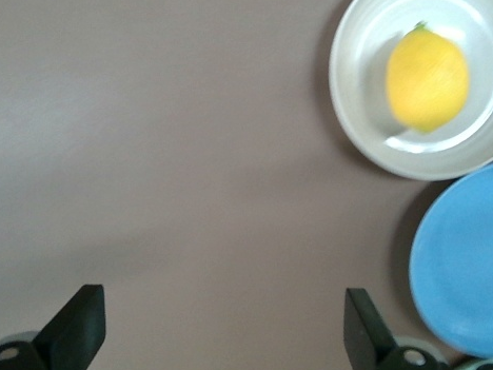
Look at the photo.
Query: For my lab report, what is the width of the lemon located at (427, 74)?
Result: A grasp on the lemon located at (427, 74) requires a jaw opening of about 71 millimetres.
Query: Distance of the lemon located at (427, 74) relative to the cream plate located at (469, 0)?
Result: A string stretched from the cream plate located at (469, 0) to the lemon located at (427, 74) would measure 107 millimetres.
